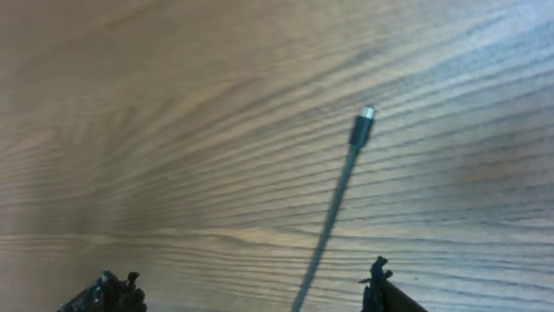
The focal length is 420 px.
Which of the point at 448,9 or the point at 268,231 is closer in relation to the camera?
the point at 448,9

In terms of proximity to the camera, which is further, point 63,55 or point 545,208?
point 63,55

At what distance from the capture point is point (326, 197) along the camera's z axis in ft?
1.016

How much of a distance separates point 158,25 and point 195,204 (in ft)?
0.551

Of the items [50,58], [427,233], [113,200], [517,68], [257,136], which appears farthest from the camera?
[50,58]

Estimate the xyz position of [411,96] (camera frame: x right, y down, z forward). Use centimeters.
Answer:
(8.7, -3.8, 27.5)

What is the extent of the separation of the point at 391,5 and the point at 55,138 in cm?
39.0

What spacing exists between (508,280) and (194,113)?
0.261m

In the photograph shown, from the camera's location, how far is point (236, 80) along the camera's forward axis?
33.9 cm

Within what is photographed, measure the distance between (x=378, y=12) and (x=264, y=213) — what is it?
0.565ft

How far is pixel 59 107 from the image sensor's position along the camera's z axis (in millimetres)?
457

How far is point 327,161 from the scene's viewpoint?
1.005 ft

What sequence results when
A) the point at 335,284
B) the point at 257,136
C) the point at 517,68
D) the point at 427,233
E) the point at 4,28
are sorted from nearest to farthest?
the point at 517,68, the point at 427,233, the point at 335,284, the point at 257,136, the point at 4,28

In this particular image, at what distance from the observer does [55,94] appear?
459 mm

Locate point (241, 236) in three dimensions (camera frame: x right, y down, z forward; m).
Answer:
(-0.030, 0.068, 0.350)

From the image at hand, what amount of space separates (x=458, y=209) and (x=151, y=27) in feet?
0.977

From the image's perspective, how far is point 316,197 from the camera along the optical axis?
0.314m

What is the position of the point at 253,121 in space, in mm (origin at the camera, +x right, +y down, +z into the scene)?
(-19, -28, 334)

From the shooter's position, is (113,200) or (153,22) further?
(113,200)

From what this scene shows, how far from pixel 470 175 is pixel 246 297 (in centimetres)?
20.2

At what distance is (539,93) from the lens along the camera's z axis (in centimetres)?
24.2

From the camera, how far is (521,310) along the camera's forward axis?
10.13 inches

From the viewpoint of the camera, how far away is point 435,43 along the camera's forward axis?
265 mm
